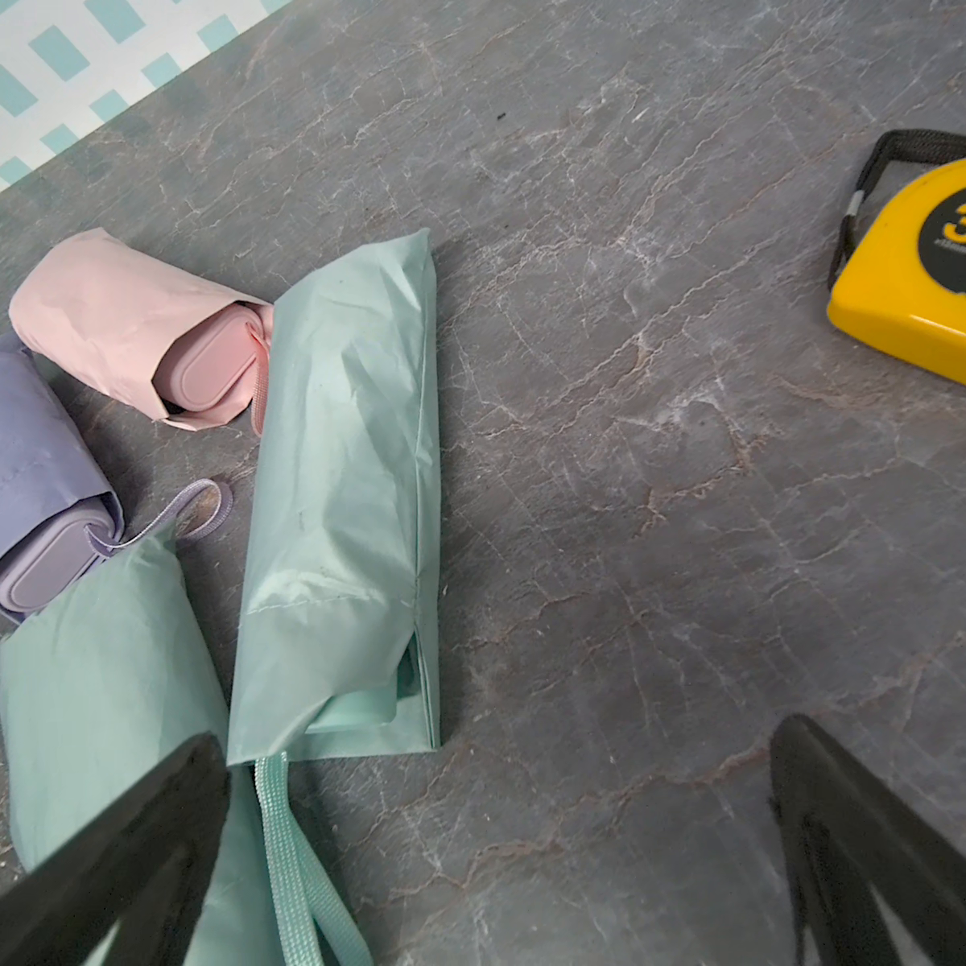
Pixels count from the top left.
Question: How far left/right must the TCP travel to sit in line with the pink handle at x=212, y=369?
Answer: Left: 5.1 in.

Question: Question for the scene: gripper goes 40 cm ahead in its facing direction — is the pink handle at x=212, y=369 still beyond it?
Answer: No.

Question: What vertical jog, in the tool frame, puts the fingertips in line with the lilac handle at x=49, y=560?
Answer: Down: 2.2 in.

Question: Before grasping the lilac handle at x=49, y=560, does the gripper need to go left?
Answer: Yes.

